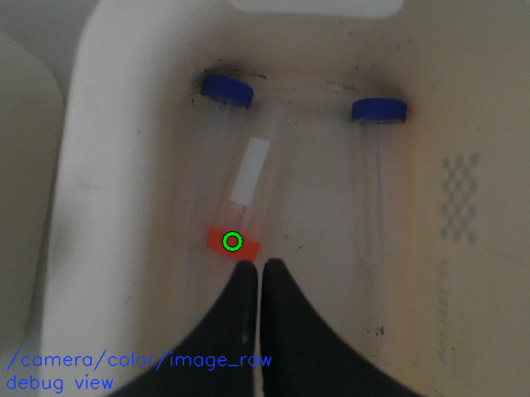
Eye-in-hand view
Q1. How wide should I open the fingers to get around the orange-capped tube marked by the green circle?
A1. 1.2 inches

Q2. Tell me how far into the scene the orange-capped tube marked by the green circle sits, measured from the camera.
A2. 10.3 inches

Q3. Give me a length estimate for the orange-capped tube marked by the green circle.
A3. 4.3 inches

